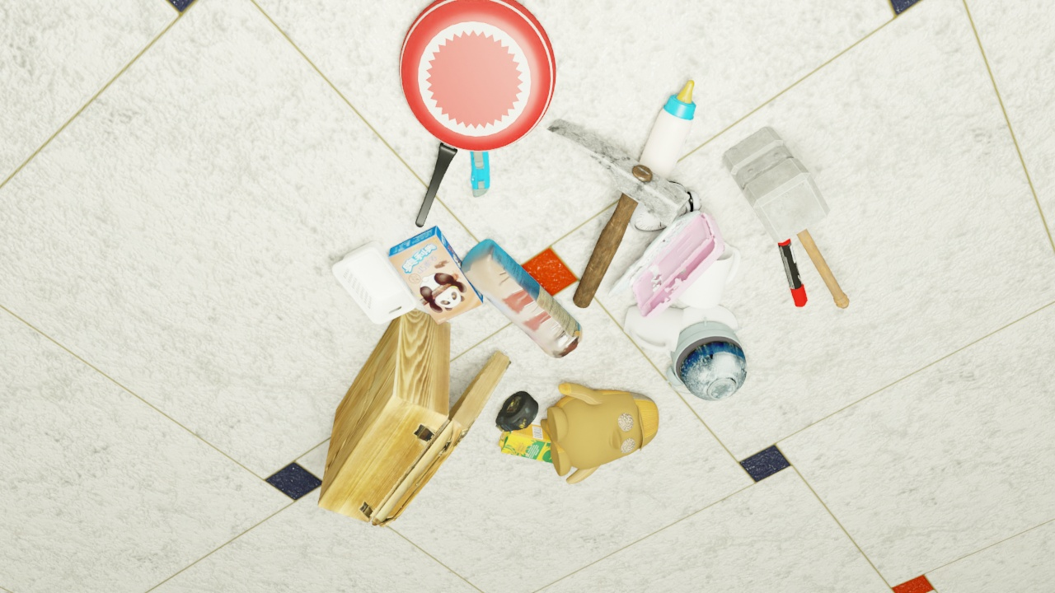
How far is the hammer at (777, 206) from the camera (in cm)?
112.9
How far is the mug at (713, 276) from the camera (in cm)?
121.5
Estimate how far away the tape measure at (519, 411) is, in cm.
136.1
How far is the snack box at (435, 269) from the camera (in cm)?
120.0
